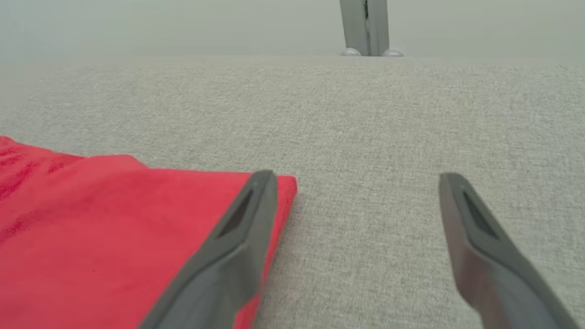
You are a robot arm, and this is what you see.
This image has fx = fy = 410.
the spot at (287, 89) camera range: 342 mm
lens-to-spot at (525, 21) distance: 548 mm
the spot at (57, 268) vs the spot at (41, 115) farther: The spot at (41, 115)
